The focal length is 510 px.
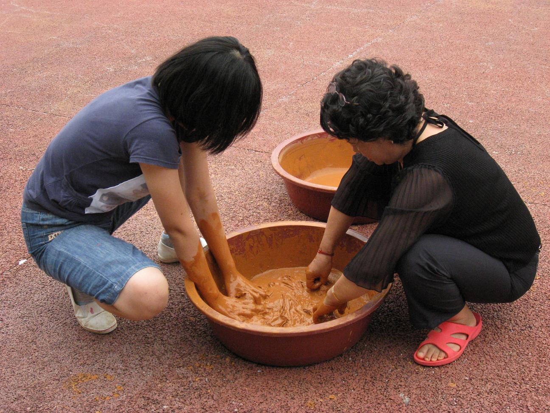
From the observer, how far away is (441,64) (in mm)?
5465

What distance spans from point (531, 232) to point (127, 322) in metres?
1.76

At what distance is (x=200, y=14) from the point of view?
7.57 metres

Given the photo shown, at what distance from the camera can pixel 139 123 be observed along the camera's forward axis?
1799mm

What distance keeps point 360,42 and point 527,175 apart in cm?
335

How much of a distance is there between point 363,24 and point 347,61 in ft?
4.97

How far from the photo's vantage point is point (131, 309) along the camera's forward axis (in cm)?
196

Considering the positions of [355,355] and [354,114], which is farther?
[355,355]

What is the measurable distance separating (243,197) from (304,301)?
41.7 inches

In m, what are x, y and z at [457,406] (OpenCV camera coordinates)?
(0.67, 0.73, 1.87)

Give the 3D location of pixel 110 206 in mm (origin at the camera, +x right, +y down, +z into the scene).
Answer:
(-667, 1, 2076)

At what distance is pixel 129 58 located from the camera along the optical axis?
19.7 feet

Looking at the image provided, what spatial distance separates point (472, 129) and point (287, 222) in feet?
7.42

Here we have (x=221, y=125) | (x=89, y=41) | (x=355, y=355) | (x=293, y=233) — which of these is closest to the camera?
(x=221, y=125)

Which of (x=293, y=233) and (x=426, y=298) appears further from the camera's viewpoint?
(x=293, y=233)

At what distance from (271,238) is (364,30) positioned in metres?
4.82

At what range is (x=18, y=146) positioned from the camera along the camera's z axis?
4.04 m

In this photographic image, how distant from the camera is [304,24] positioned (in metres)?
6.90

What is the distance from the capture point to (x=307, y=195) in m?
2.96

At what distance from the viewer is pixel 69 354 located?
7.13ft

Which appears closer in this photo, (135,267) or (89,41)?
(135,267)

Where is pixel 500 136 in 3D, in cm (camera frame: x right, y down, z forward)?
(174, -54, 395)

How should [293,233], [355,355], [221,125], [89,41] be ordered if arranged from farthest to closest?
1. [89,41]
2. [293,233]
3. [355,355]
4. [221,125]
